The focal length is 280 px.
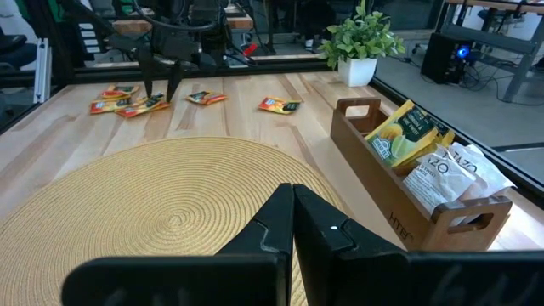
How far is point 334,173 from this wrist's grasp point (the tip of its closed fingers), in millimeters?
286

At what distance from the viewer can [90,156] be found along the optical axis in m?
0.416

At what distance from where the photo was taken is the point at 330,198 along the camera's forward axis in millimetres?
343

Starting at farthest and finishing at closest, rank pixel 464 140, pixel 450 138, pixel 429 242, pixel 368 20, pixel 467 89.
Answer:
1. pixel 467 89
2. pixel 368 20
3. pixel 464 140
4. pixel 450 138
5. pixel 429 242

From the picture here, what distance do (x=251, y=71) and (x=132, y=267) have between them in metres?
0.750

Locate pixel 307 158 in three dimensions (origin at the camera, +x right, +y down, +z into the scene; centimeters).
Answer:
(5.4, 0.9, 41.4)

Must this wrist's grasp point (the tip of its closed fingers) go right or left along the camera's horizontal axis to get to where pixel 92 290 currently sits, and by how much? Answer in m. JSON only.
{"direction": "left", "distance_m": 0.034}

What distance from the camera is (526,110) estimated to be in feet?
9.066

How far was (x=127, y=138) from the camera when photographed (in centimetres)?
45.8

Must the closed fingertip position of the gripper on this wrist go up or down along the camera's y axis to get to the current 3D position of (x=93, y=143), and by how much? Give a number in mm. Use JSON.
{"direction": "up", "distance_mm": 33}

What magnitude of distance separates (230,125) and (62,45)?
0.471 metres

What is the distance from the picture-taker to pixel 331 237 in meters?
0.064

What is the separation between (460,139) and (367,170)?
200 millimetres

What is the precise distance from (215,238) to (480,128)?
291.1 centimetres

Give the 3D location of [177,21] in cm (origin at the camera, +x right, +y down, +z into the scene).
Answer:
(-15.8, -22.0, 46.0)

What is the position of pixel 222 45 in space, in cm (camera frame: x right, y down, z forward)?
(-12.4, -27.3, 70.2)

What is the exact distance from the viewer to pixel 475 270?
0.116ft

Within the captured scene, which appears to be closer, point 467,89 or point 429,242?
point 429,242

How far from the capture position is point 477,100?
9.668 ft

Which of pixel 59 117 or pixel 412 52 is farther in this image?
pixel 412 52

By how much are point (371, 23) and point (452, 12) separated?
3821 mm

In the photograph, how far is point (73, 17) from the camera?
617 millimetres

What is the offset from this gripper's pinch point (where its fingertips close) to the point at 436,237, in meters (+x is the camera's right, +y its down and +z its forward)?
(0.138, 0.058, 0.136)

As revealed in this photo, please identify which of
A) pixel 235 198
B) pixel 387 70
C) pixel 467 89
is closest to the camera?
pixel 235 198

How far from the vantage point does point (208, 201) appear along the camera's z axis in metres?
0.336

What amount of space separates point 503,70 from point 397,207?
4.179 meters
